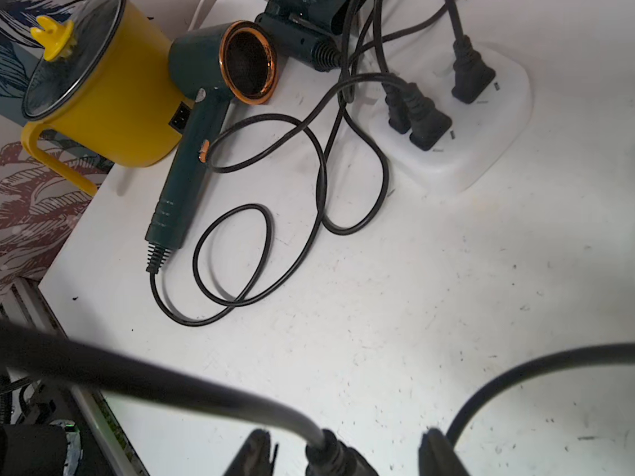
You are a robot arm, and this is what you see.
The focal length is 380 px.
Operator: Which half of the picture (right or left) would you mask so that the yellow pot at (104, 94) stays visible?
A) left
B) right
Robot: B)
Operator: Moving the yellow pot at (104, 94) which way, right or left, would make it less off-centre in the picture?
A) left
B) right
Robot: B)
